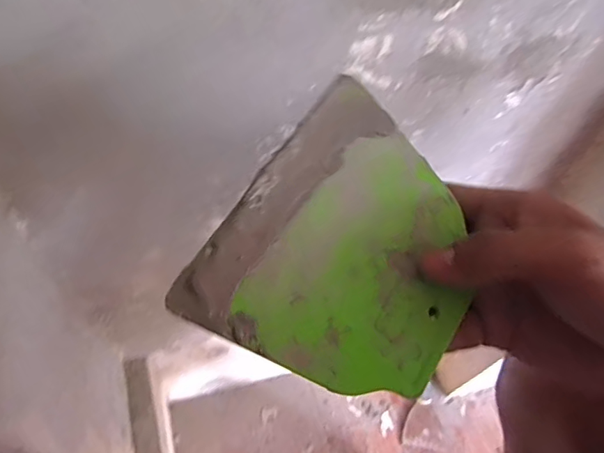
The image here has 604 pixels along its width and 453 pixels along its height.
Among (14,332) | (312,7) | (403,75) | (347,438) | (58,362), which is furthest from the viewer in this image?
(347,438)

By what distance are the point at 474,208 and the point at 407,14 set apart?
198 mm

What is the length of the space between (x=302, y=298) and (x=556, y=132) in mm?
521

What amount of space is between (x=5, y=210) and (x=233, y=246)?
320 millimetres

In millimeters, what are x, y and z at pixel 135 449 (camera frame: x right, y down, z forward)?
(-251, 336, 727)

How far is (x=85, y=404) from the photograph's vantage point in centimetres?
53.2

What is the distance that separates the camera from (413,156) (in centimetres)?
22.6

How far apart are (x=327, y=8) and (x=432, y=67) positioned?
12.9 centimetres

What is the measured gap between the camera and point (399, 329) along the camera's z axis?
0.677 ft

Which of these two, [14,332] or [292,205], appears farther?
[14,332]

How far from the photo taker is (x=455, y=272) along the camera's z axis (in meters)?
0.204

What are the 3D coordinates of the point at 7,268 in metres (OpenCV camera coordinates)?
(-0.248, 0.035, 0.400)

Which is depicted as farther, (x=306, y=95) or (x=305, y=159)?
(x=306, y=95)

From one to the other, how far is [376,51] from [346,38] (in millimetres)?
33

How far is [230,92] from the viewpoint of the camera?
15.07 inches

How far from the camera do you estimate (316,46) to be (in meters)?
0.369

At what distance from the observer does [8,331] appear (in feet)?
1.208

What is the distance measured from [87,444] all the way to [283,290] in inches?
17.00

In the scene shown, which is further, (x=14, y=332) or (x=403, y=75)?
(x=403, y=75)

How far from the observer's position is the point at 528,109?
0.531 metres

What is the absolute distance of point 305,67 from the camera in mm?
384

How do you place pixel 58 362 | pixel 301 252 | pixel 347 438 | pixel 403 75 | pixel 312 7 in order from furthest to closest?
1. pixel 347 438
2. pixel 58 362
3. pixel 403 75
4. pixel 312 7
5. pixel 301 252

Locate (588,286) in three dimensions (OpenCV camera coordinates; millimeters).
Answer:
(108, 22, 191)
